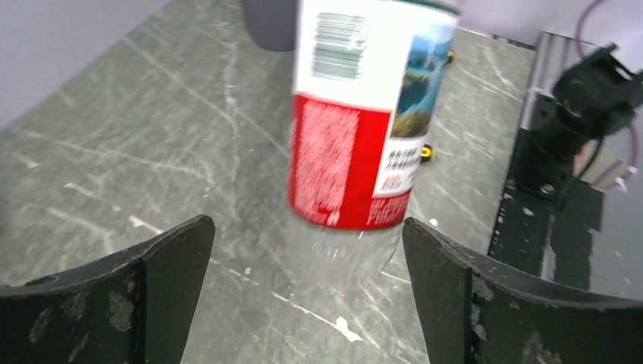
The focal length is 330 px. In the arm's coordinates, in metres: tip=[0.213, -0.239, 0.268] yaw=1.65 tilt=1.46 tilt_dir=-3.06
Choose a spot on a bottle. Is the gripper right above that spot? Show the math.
Bottle: at (374, 43)
Spot straight below the gripper: (307, 222)
Gap right in the picture ~ 0.024 m
Gap up in the picture ~ 0.038 m
Picture right, in the arm's axes = (cos(yaw), sin(yaw)) = (cos(1.65), sin(1.65)) = (-0.079, 0.997)
Picture up, in the arm's axes = (-sin(yaw), cos(yaw)) = (-0.997, -0.079)
Move = gap right * picture right + gap up * picture up = 0.024 * (-0.079, 0.997) + 0.038 * (-0.997, -0.079) = (-0.040, 0.021) m
Target = tip + move = (0.213, -0.239) + (-0.040, 0.021) = (0.173, -0.218) m
Distance to move = sqrt((-0.040)**2 + 0.021**2) = 0.045 m
Lined up (within 0.02 m)? 0.045 >= 0.02, so no
